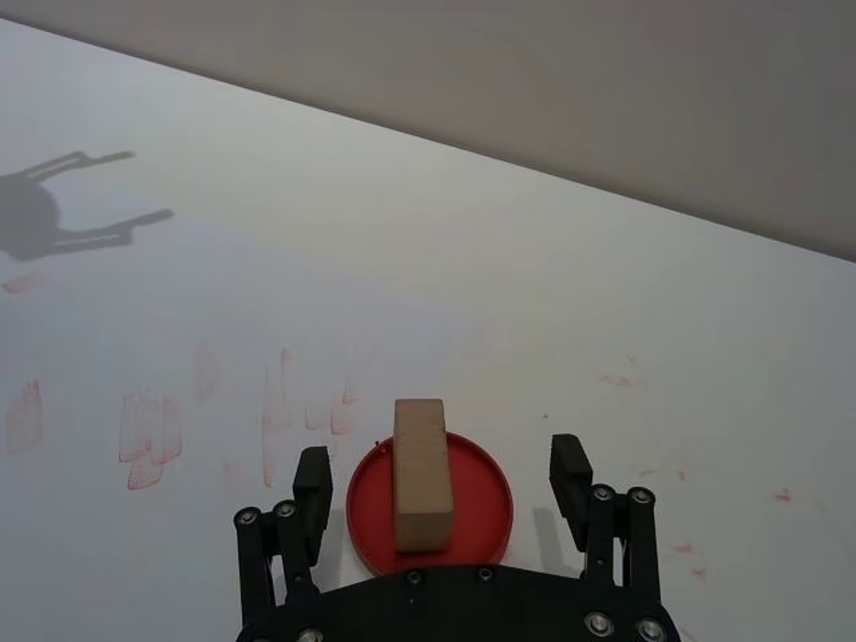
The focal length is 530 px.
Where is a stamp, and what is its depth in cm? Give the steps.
Position in the image: (421, 471)
Endpoints: (420, 398), (424, 552)
Apparent span = √((424 - 420)² + (552 - 398)²) = 154 px
Real span ≈ 5.4 cm
Depth = focal length · real span / apparent span = 530 · 5.4 / 154 = 18.6 cm
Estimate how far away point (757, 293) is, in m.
0.32
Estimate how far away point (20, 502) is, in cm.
19.7
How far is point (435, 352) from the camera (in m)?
0.27
